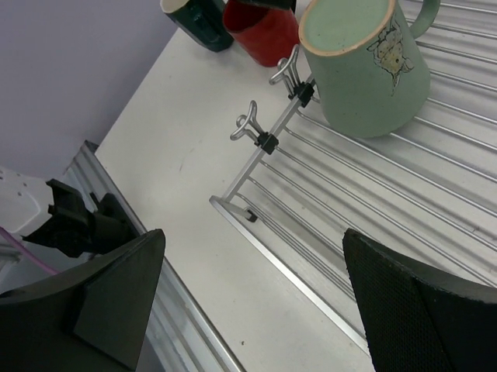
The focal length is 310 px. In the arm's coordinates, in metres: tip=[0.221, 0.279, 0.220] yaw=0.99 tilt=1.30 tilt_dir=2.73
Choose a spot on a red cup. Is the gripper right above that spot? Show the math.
Red cup: pixel (266, 32)
Spot straight below the gripper: (358, 270)
Error right in the picture: about -0.063 m
Error up in the picture: about 0.300 m
Picture right, in the arm's axes = (cos(yaw), sin(yaw)) = (cos(0.99), sin(0.99)) = (0.549, 0.836)
Picture up, in the arm's axes = (-sin(yaw), cos(yaw)) = (-0.836, 0.549)
Move = error right * picture right + error up * picture up = -0.063 * (0.549, 0.836) + 0.300 * (-0.836, 0.549) = (-0.285, 0.112) m
New position = tip + move = (0.221, 0.279) + (-0.285, 0.112) = (-0.064, 0.391) m
Distance to move = sqrt((-0.285)^2 + 0.112^2) = 0.306 m
Lined up (within 0.02 m)? 0.306 >= 0.02, so no
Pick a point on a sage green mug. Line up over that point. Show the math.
Sage green mug: pixel (370, 70)
Spot straight below the gripper: (358, 270)
Error right in the picture: about 0.058 m
Error up in the picture: about 0.131 m
Picture right, in the arm's axes = (cos(yaw), sin(yaw)) = (cos(0.99), sin(0.99)) = (0.549, 0.836)
Picture up, in the arm's axes = (-sin(yaw), cos(yaw)) = (-0.836, 0.549)
Move = error right * picture right + error up * picture up = 0.058 * (0.549, 0.836) + 0.131 * (-0.836, 0.549) = (-0.078, 0.120) m
New position = tip + move = (0.221, 0.279) + (-0.078, 0.120) = (0.143, 0.399) m
Distance to move = sqrt((-0.078)^2 + 0.120^2) = 0.143 m
Lined up before the move (within 0.02 m)? 0.143 >= 0.02, so no
